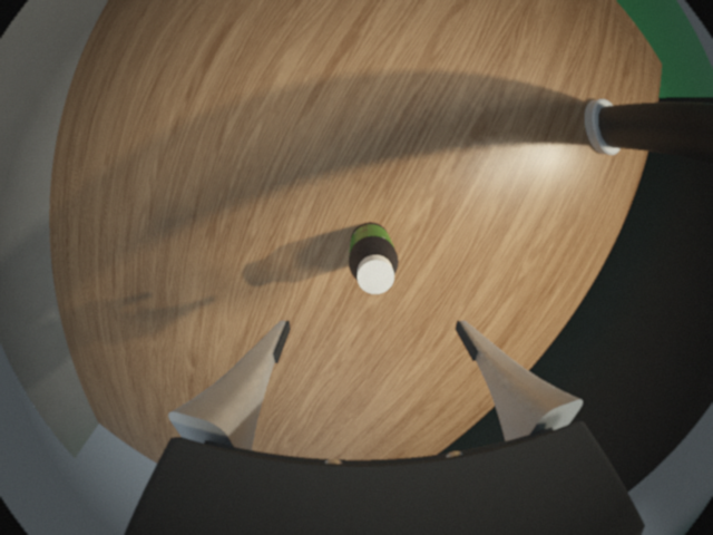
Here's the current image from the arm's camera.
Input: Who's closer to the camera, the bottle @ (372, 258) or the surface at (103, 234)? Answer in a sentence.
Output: Depth-wise, of the bottle @ (372, 258) and the surface at (103, 234), the nearer is the bottle @ (372, 258).
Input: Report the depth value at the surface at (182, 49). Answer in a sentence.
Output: Relative to the camera, the surface at (182, 49) sits at a depth of 21.7 cm.
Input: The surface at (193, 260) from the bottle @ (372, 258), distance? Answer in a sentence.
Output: The bottle @ (372, 258) lies at a distance from the surface at (193, 260) of about 27.4 cm.
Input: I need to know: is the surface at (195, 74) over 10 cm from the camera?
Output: Yep.
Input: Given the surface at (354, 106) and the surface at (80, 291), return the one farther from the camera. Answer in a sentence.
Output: Of the two, the surface at (354, 106) and the surface at (80, 291), the farther is the surface at (80, 291).
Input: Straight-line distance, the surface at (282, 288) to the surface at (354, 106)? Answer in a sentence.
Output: The Euclidean distance from the surface at (282, 288) to the surface at (354, 106) measures 24.7 cm.
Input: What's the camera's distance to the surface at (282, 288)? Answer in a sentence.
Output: In camera coordinates, the surface at (282, 288) has a depth of 34.4 cm.
